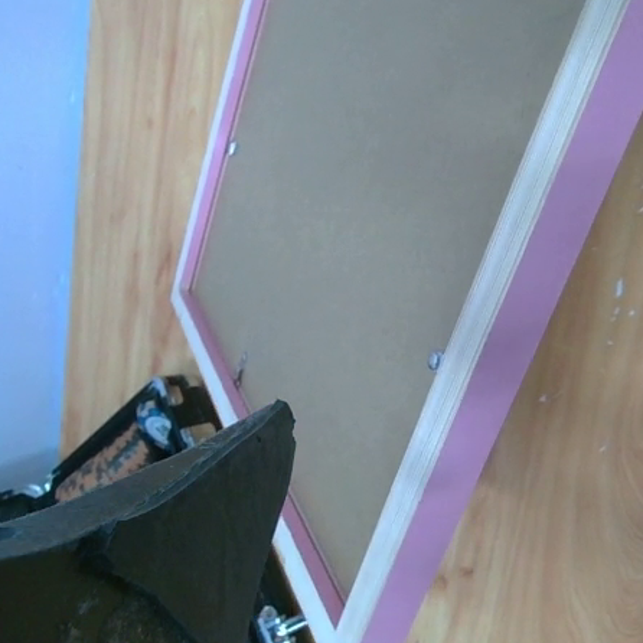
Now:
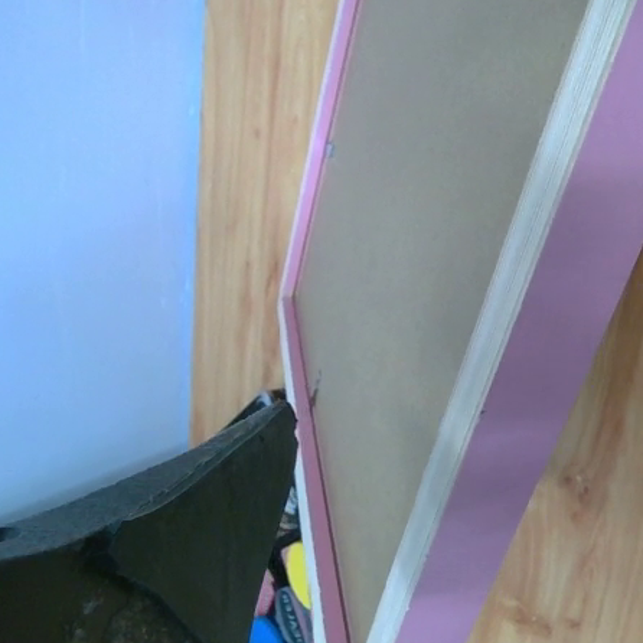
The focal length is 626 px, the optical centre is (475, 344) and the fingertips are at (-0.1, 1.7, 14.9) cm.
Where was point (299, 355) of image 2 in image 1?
[211, 341]
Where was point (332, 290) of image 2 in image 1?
[254, 275]
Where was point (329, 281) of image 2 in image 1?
[248, 268]
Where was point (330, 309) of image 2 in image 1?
[255, 293]
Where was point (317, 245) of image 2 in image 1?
[219, 229]
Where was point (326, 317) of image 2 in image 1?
[248, 302]
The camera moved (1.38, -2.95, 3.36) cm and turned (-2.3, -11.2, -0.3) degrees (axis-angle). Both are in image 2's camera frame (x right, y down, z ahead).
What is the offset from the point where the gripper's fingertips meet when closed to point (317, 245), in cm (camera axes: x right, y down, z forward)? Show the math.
Match in image 1: (219, 229)
Lens distortion: small
With the camera's turn undone = (219, 229) rotated by (2.3, 11.2, 0.3) degrees = (352, 209)
Disparity in y = 209 − 245 = -36 px
Pixels from centre = 209 − 344 = -135 px
Depth = (focal length × move down − pixels from centre × move ahead) / disparity = (626 × (-2.95) − (-135) × 3.36) / (-36) = (-1846.7 − (-453.6)) / (-36) = -1393.1 / (-36) = 38.7 cm
Right of the camera = (x − centre x) × depth / focal length = (317 − 475) × 38.7 / 626 = -9.8 cm
Down from the camera = (y − centre y) × depth / focal length = (245 − 344) × 38.7 / 626 = -6.1 cm
Offset = (right, down, depth) − fingertips = (-9.8, -6.1, 38.7) − (-0.1, 1.7, 14.9) = (-9.7, -7.8, 23.8) cm
Would closing now pinch that exact spot? no
